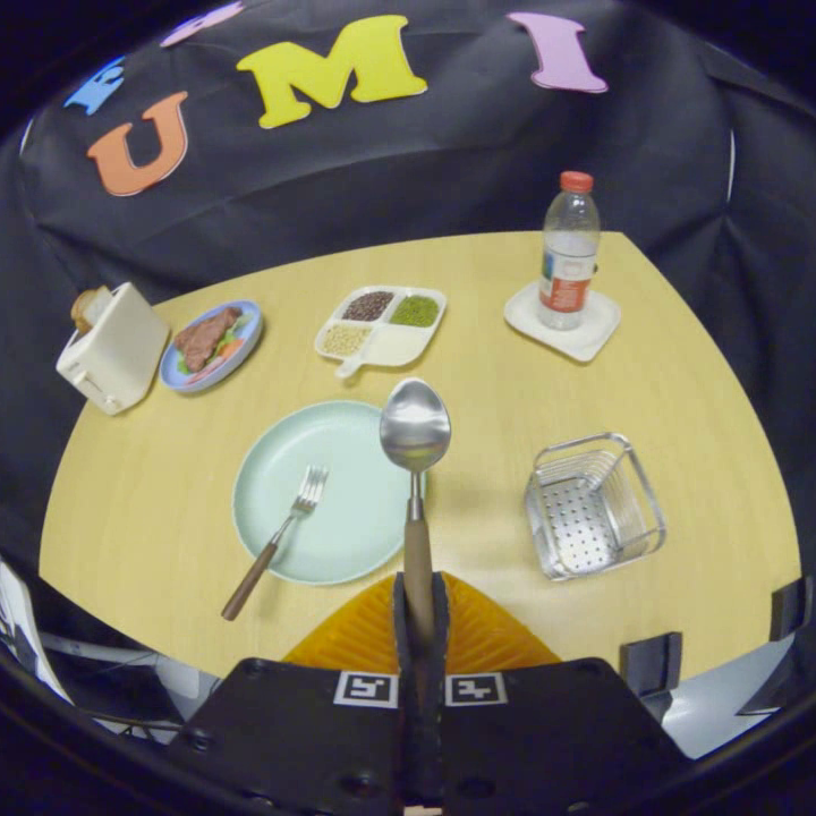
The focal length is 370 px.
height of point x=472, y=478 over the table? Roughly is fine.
Approx. 0 millimetres.
